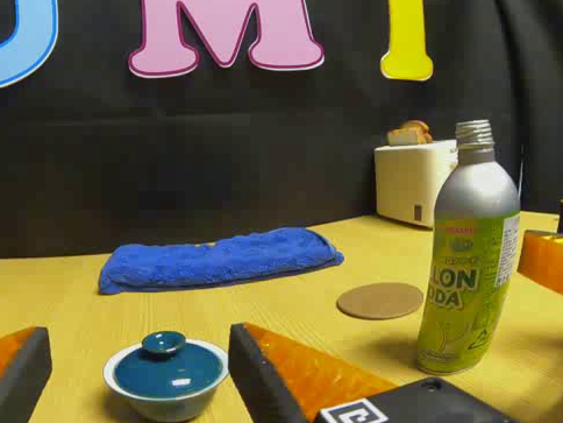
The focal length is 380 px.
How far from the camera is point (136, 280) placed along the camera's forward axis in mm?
438

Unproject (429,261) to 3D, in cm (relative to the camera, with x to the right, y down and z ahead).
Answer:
(21.1, 8.2, 48.2)

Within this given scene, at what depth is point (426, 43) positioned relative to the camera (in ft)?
2.36

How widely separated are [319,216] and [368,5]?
495 mm

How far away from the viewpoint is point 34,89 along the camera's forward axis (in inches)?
17.52

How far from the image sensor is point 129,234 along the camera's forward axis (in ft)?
1.96

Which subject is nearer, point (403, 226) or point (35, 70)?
point (35, 70)

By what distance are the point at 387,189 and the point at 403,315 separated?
0.44 m

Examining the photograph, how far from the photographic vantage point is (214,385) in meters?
0.19

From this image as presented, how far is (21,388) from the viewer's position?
0.09 m

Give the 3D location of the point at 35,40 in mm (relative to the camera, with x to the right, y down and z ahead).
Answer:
(-364, -303, 416)

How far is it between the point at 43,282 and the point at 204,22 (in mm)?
539

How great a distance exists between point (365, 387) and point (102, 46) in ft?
1.96

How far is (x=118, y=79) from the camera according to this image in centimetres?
50.2

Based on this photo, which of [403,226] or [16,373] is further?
[403,226]

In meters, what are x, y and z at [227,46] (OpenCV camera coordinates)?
(-0.075, -0.311, 0.558)

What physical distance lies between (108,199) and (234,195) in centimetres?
21.9

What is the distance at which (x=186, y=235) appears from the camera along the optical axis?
639mm

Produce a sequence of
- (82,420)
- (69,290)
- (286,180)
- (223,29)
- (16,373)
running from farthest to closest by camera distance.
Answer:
1. (286,180)
2. (223,29)
3. (69,290)
4. (82,420)
5. (16,373)

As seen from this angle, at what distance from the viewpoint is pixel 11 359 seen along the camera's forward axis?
0.323 ft

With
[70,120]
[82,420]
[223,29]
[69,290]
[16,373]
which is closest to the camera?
[16,373]

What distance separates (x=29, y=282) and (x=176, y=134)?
0.36 m

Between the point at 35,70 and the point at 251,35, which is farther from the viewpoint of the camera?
the point at 251,35
